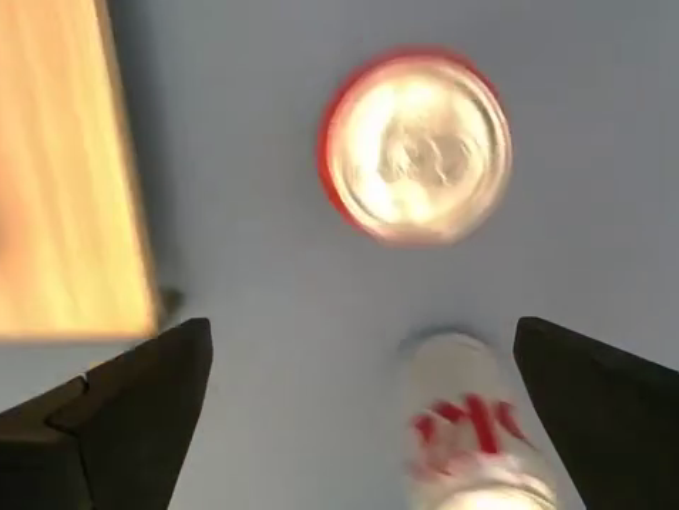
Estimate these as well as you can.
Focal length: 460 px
In the wrist camera image, pointing straight at the can at [477, 466] requires the gripper to move down.
